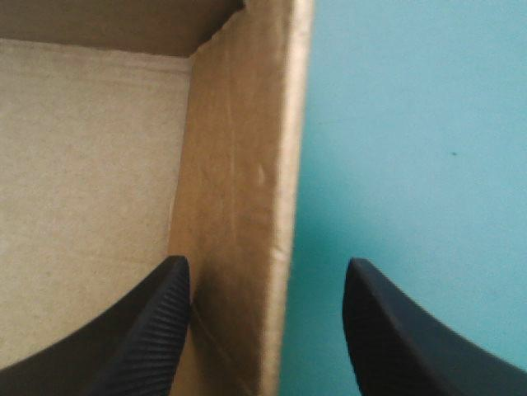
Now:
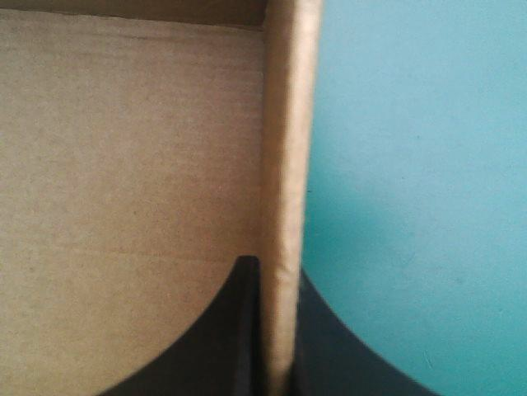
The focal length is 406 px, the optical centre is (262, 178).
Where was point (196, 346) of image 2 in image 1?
on the gripper
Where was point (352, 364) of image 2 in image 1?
on the gripper
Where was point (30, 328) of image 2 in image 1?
out of view
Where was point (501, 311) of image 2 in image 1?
out of view
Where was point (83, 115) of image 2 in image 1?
out of view
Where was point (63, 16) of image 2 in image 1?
out of view
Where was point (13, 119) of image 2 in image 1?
out of view
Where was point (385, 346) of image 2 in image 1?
out of view
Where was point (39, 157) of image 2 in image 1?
out of view
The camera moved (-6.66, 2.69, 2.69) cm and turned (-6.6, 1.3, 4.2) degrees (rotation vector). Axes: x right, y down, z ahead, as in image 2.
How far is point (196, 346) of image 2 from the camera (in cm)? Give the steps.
Same point in image 1: it moves with the camera, so can't triangulate
Estimated depth ≈ 7.4 cm
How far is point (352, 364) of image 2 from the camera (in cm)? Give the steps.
Same point in image 1: it moves with the camera, so can't triangulate
Estimated depth ≈ 6.9 cm
